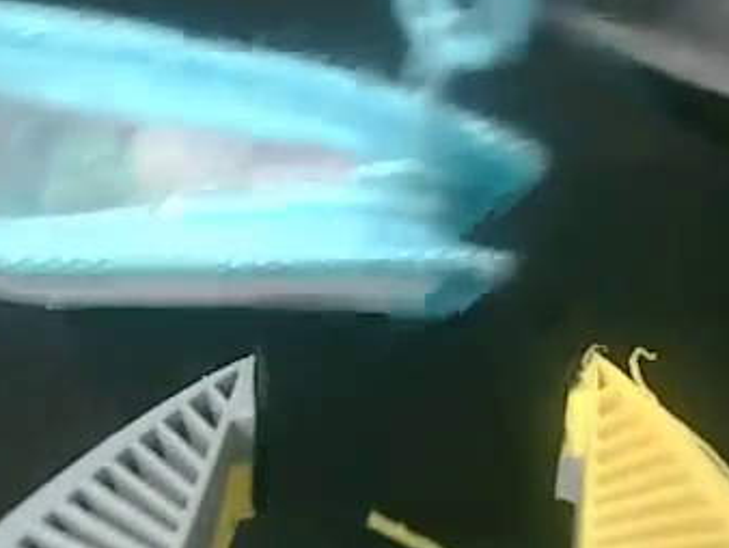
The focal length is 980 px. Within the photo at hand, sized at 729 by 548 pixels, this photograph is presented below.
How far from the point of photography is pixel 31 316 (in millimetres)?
339

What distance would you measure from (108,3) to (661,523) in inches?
15.08

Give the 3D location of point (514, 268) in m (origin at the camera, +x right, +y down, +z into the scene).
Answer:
(0.053, -0.002, 0.344)

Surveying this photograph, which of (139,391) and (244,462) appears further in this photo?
(139,391)

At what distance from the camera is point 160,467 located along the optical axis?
0.362ft

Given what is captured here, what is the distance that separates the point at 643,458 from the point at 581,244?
0.787 ft

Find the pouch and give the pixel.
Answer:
[70, 169]

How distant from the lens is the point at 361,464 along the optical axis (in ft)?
1.003

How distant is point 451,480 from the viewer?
0.991 feet

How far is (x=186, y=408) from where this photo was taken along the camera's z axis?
121 millimetres

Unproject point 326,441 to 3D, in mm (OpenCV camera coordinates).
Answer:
(-12, 52, 311)

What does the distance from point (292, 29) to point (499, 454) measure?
0.679 ft

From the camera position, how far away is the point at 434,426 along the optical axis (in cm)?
31.2

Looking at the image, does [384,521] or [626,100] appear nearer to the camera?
[384,521]

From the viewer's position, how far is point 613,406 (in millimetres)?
127

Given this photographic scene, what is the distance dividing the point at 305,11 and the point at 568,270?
0.551 ft

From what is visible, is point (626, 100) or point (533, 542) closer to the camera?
point (533, 542)

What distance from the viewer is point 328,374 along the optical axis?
323 millimetres
